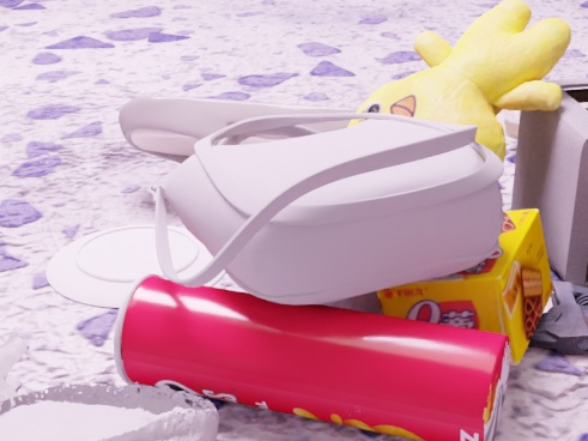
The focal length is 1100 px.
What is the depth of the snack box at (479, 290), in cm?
70.4
